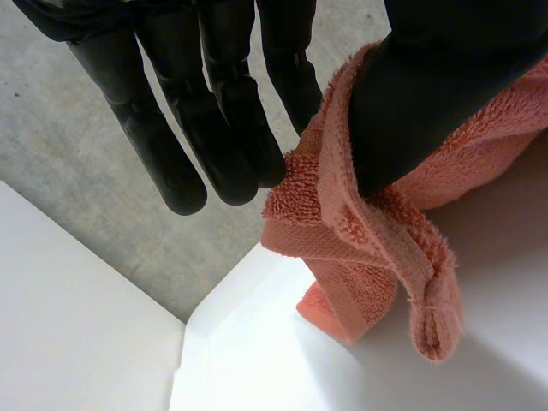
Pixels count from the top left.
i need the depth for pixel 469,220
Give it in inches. 10.3 inches
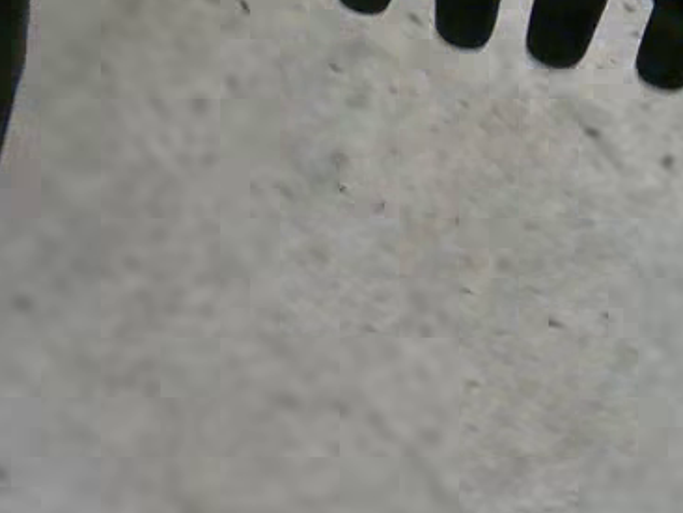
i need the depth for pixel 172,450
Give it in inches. 20.1 inches
